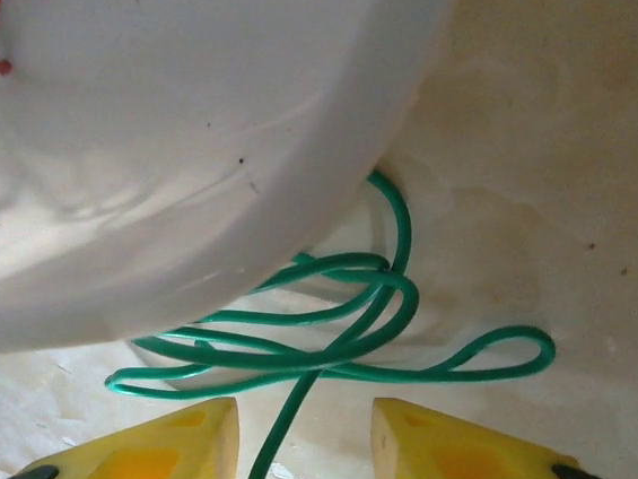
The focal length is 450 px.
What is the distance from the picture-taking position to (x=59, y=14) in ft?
0.36

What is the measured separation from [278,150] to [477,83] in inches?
1.75

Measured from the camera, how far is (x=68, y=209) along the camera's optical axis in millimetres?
134

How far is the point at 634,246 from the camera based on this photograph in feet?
0.29

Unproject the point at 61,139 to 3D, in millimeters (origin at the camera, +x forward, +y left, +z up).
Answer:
(122, 72, 28)

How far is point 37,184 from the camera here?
0.13 metres

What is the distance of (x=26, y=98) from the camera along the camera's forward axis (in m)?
0.12

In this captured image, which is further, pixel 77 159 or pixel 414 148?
pixel 77 159

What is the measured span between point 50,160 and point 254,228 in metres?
0.07

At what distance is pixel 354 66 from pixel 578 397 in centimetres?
8.9

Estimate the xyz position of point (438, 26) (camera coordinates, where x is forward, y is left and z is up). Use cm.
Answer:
(8.6, -2.3, 4.1)

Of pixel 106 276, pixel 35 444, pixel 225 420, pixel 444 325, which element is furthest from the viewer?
pixel 35 444

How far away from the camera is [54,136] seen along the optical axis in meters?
0.12

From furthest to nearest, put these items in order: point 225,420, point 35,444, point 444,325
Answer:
point 35,444, point 444,325, point 225,420

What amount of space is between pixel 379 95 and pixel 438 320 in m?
0.05

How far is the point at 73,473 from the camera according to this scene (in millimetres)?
60

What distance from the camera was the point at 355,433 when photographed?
12.7 centimetres

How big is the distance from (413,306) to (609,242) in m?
0.04

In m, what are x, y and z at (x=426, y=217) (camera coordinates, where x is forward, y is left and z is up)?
(0.099, -0.024, 0.005)

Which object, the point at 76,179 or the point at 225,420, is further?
the point at 76,179

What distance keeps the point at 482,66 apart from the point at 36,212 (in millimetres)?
136

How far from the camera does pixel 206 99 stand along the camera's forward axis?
10.4cm
